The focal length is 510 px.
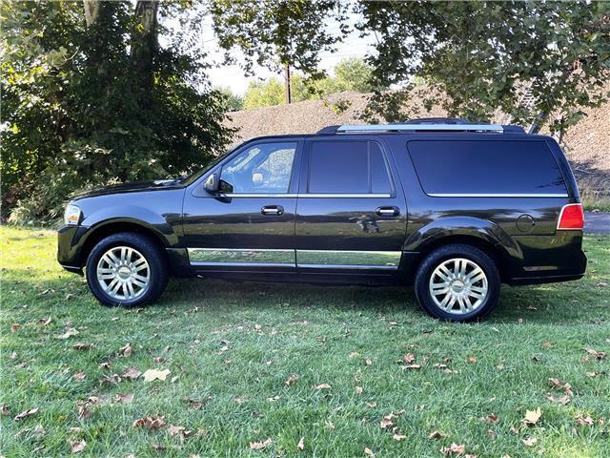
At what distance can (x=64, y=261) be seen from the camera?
548cm

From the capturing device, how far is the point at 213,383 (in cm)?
347

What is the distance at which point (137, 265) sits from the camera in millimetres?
5348

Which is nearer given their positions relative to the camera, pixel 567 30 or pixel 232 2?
pixel 567 30

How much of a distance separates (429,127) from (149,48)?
9030 millimetres

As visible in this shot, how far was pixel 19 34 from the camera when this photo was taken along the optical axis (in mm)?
8625

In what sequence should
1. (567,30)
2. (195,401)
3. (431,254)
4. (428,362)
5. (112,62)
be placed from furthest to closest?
(112,62) > (567,30) > (431,254) > (428,362) > (195,401)

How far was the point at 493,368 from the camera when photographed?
375 cm

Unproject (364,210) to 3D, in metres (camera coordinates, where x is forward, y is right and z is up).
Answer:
(5.06, 0.59, 0.18)

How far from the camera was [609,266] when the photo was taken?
7668mm

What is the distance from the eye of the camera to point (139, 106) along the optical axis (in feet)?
39.4

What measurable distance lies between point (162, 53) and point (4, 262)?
23.3 ft

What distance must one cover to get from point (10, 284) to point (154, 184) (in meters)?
2.16

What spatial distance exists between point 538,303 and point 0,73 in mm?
11059

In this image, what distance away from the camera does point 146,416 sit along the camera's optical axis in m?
3.04

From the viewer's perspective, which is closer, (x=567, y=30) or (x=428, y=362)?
(x=428, y=362)

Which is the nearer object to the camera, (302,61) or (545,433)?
(545,433)

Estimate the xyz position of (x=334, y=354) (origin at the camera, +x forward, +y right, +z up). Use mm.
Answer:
(4027, 228, -983)

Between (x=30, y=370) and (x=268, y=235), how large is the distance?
241cm

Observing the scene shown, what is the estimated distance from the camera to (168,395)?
10.9ft

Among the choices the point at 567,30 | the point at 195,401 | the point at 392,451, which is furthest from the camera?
the point at 567,30

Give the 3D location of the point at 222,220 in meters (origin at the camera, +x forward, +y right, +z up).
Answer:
(5.25, -0.84, 0.08)

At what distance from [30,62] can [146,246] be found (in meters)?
7.82
